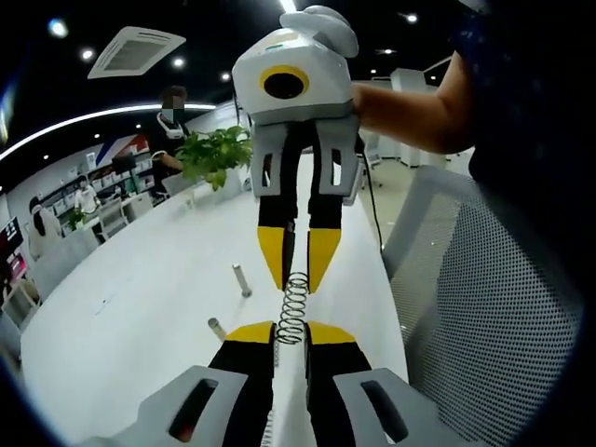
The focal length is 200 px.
Can you tell how far the point at (369, 359) is from the camera?
16.4 centimetres
depth check: the point at (345, 146) beyond the point at (204, 80)? Answer yes or no.
no
The point at (270, 285) — depth?
29.7 centimetres
